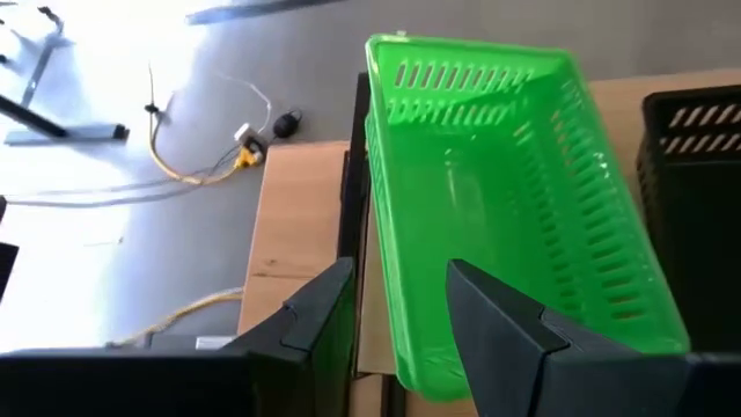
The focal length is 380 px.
Lining up the fingers on the black basket seen at (690, 146) means moving them 0.17 meters right and 0.02 meters up.
From the fingertips, the distance to the green basket seen at (500, 190) comes to 0.15 meters.
Relative to the camera, the black basket seen at (690, 146) sits at a depth of 0.21 meters.
